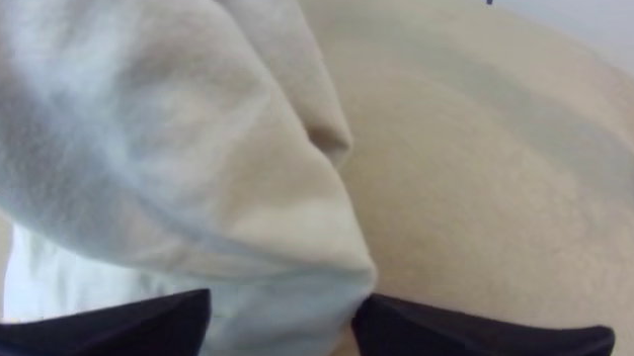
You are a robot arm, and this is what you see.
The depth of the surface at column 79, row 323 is 5 cm.
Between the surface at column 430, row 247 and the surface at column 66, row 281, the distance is 17 cm.
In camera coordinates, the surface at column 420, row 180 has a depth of 18 cm.
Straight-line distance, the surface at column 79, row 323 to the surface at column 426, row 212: 15 cm.
